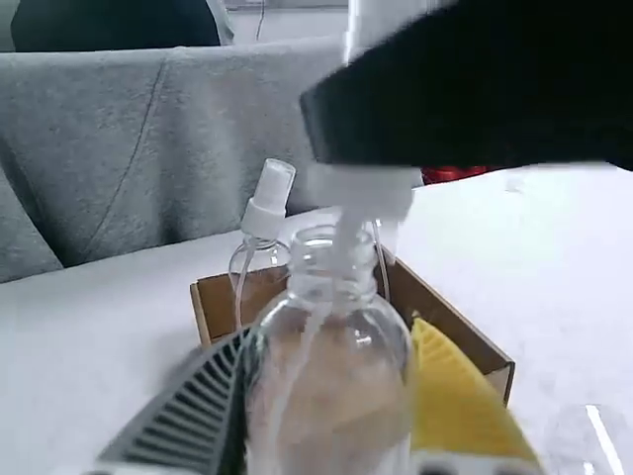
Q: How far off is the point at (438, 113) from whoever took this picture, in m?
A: ~0.05 m
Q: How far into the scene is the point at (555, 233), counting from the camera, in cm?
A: ~46 cm
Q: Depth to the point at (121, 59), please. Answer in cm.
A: ~36 cm
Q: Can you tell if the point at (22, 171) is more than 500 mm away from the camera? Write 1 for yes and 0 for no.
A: 0
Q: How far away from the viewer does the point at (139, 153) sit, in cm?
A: ~42 cm
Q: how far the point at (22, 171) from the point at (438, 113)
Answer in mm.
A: ~441 mm
